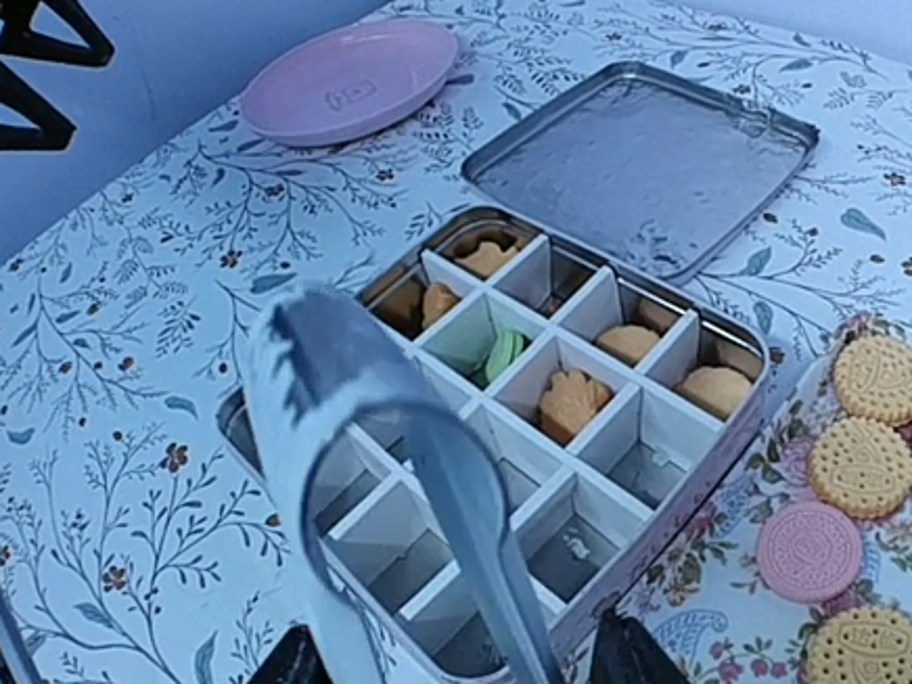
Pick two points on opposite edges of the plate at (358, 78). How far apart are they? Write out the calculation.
Actual span ≈ 19.3 cm
Opposite edges: (246, 117), (456, 47)
Apparent span = √((456 - 246)² + (117 - 47)²) = 221 px
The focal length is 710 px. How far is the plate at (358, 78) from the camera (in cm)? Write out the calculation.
Distance = focal length × actual span / apparent span = 710 × 19.3 / 221 = 62.0 cm
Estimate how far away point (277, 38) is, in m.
0.765
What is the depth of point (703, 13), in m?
0.591
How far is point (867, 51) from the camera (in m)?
0.505
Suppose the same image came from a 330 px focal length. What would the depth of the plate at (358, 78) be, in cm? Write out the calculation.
Distance = focal length × actual span / apparent span = 330 × 19.3 / 221 = 28.8 cm
